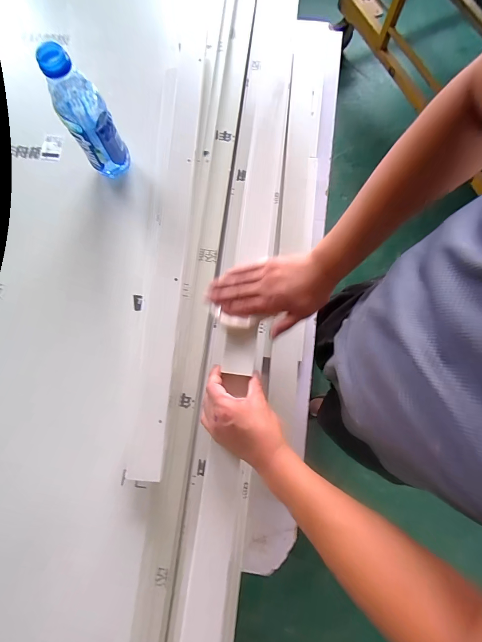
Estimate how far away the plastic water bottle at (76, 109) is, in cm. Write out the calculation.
Opposite edges: (38, 45), (124, 174)
Real size ≈ 24.0 cm
Size in the image = √((124 − 38)² + (174 − 45)²) = 155 px
Focal length ≈ 310 px
Depth = focal length × real size / size in the image = 310 × 24.0 / 155 = 48.0 cm
